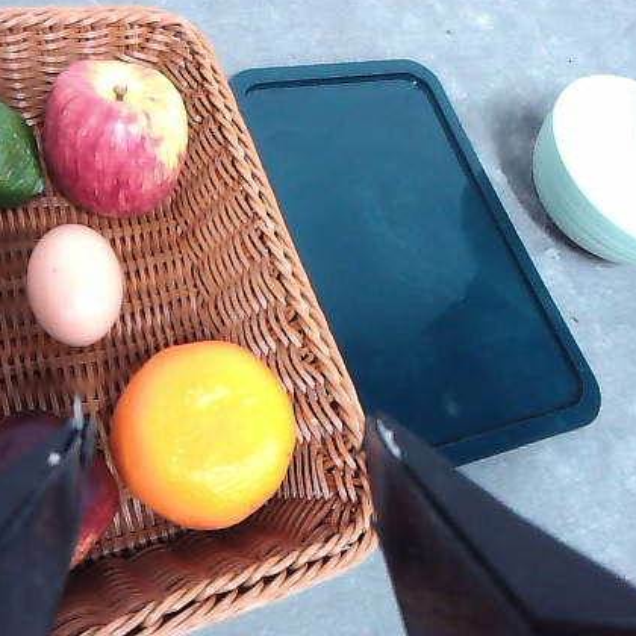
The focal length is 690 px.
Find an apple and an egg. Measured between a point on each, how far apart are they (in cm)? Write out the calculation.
Apple: pixel (115, 121), depth ≈ 31.4 cm
Egg: pixel (74, 280), depth ≈ 30.5 cm
Difference across the image ≈ 7.4 cm
Depth difference = 31.4 - 30.5 = 0.9 cm
Distance = √(difference across the image² + depth difference²) = √(7.4² + 0.9²) = 7.5 cm
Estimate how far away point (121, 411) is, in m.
0.283
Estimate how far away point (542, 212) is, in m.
0.477
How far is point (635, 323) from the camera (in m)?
0.453
